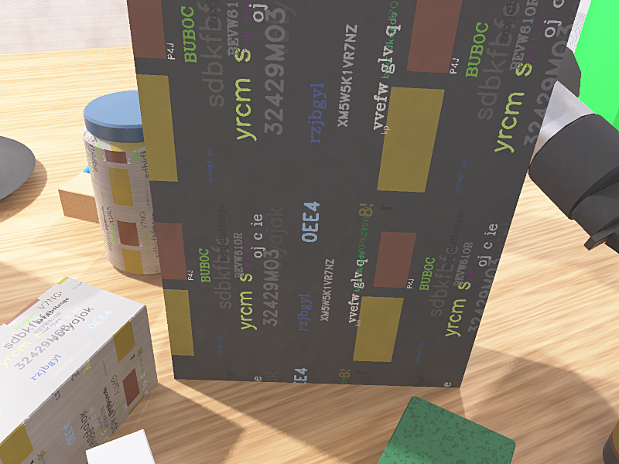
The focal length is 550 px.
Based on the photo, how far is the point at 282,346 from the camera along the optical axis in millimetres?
386

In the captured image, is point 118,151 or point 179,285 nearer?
point 179,285

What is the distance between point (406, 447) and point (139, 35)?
0.27 metres

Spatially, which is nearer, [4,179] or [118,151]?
[118,151]

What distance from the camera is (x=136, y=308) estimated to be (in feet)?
1.17

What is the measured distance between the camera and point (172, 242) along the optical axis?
1.099 ft

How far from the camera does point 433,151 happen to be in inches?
11.87

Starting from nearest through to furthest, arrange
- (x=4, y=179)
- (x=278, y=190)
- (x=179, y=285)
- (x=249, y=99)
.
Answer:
(x=249, y=99) → (x=278, y=190) → (x=179, y=285) → (x=4, y=179)

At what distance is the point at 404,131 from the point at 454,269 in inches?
4.07

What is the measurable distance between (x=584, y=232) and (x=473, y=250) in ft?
1.09

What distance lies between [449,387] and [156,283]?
0.27 metres

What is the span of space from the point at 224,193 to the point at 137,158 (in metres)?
0.15

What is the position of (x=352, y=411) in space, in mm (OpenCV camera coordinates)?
(31, 128, 390)

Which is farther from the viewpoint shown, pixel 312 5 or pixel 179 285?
pixel 179 285

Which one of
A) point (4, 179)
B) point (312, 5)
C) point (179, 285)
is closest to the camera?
point (312, 5)

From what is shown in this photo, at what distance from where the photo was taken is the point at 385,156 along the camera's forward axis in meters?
0.30

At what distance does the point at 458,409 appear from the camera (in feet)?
1.30

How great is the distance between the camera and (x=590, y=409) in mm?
403

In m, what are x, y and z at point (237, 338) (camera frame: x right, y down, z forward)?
(-0.050, 0.074, 0.381)

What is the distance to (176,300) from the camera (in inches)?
14.22

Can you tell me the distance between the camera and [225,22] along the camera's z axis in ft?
0.86

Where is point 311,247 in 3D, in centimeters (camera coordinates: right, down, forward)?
(0.1, 1.0, 33.8)
